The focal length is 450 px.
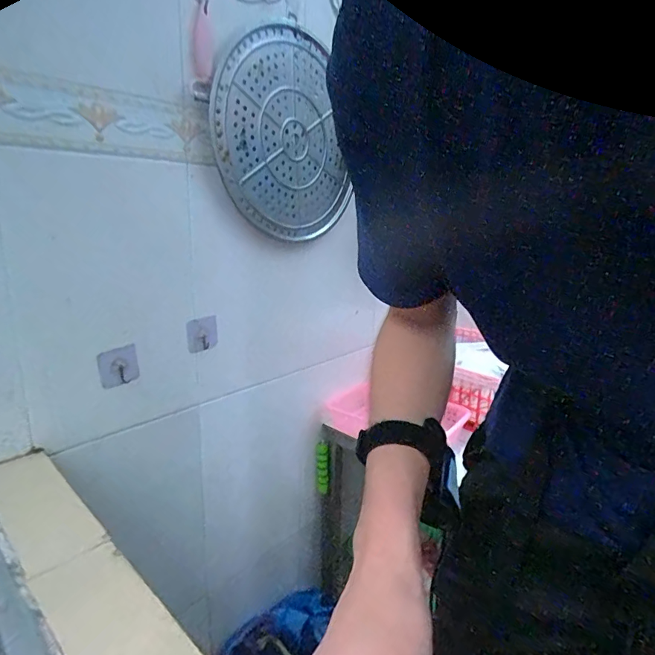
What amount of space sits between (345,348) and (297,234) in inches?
12.72

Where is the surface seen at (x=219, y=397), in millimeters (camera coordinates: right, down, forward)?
(-199, 128, 835)

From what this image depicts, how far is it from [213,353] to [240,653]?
644mm

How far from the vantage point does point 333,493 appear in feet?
3.554

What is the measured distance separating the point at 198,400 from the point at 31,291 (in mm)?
326

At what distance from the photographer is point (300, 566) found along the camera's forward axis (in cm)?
103.7

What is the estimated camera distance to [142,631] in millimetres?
363

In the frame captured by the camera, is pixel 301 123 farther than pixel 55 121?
Yes

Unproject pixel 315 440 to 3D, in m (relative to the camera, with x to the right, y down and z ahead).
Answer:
(-0.029, 0.257, 1.036)

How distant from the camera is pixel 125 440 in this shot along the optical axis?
70.2cm

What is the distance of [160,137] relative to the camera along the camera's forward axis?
654mm

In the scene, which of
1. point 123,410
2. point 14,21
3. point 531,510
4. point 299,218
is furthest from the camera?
point 299,218

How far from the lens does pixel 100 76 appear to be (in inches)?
23.16

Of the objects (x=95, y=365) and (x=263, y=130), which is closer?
(x=95, y=365)

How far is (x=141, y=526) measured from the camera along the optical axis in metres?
0.772

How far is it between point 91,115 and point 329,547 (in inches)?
39.23

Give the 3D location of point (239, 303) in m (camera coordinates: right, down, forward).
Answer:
(-0.162, -0.045, 0.823)

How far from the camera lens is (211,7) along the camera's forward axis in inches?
25.68

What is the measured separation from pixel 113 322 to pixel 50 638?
15.98 inches

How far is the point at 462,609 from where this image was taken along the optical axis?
0.351 m

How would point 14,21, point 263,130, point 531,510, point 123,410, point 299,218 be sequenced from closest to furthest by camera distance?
point 531,510, point 14,21, point 123,410, point 263,130, point 299,218

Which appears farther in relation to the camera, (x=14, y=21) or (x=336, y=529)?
(x=336, y=529)

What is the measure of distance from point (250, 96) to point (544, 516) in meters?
0.705
